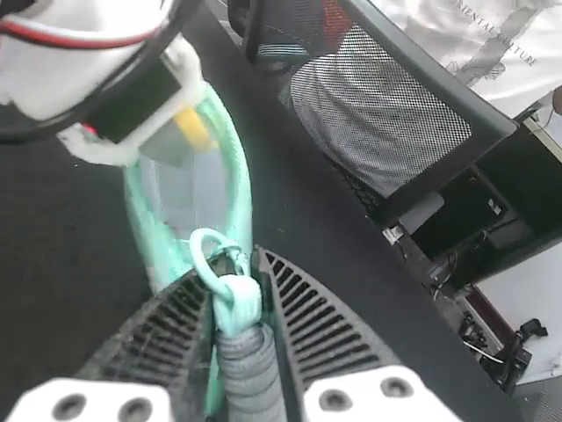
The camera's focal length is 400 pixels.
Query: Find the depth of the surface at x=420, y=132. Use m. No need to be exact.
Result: 0.65 metres.
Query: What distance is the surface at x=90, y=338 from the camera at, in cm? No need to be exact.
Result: 30 centimetres.
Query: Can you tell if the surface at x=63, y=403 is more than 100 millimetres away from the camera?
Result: Nope.
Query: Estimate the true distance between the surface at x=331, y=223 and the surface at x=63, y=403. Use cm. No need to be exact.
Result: 45 centimetres.
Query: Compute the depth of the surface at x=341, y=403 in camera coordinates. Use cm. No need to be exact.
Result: 7 centimetres.
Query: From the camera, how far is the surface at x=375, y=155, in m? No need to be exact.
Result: 0.74 metres.
